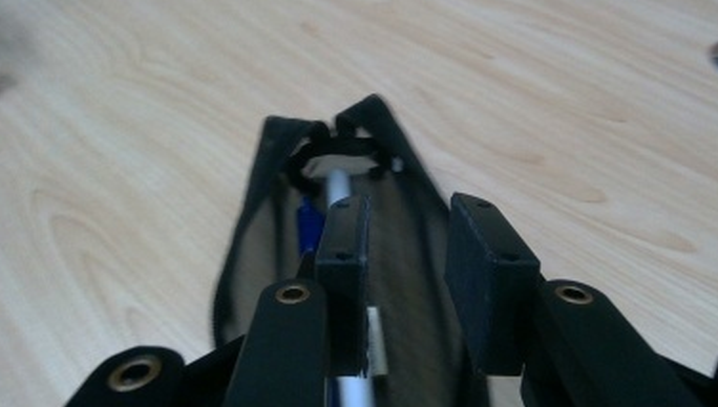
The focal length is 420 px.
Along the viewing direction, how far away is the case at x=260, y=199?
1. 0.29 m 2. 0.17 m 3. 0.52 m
2
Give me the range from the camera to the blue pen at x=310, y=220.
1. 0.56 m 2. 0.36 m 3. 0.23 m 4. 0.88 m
3
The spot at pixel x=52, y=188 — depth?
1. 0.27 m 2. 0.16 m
1
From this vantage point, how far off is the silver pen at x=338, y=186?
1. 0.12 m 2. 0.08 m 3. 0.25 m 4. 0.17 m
3
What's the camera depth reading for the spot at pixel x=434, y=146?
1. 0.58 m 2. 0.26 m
2
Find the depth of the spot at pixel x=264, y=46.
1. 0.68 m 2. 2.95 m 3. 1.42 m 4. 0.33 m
4
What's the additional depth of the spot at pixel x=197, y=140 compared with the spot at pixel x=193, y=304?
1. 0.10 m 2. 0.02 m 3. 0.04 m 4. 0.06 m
4
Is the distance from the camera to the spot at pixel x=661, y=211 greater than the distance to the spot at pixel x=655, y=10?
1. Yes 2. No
2
